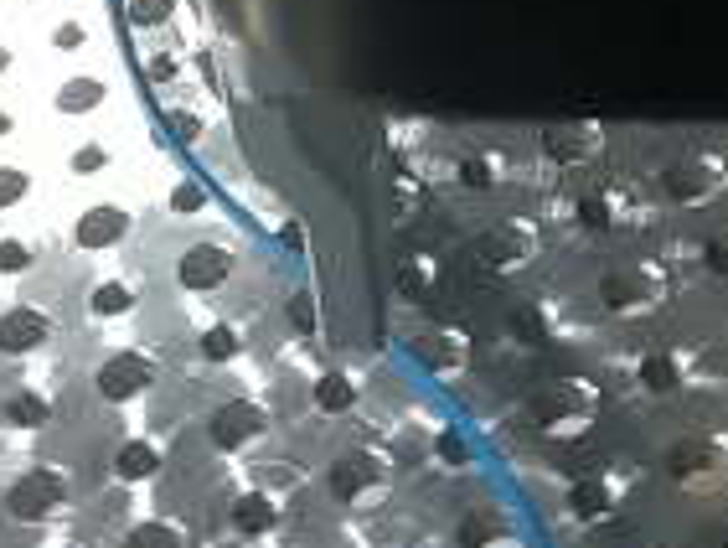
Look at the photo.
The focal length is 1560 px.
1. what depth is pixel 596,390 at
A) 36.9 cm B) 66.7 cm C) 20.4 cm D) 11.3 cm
C
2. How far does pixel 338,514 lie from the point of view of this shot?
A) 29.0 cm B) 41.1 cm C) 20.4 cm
C
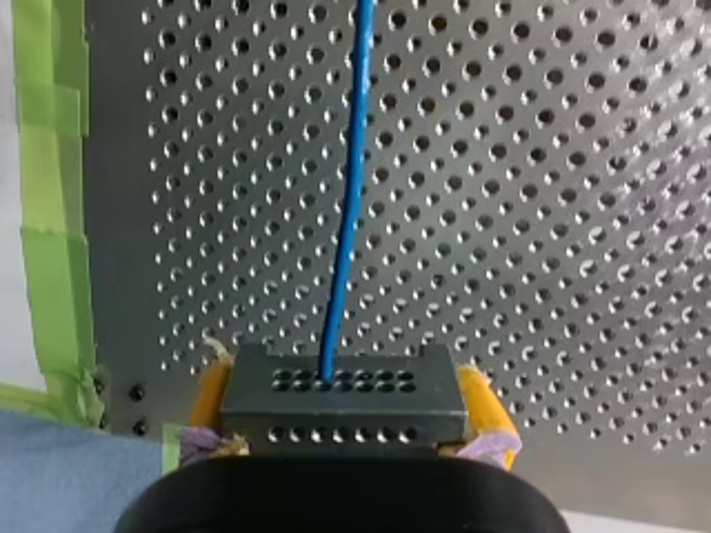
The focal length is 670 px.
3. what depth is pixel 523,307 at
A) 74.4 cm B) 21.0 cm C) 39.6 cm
C
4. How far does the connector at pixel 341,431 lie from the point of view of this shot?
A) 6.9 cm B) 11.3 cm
B
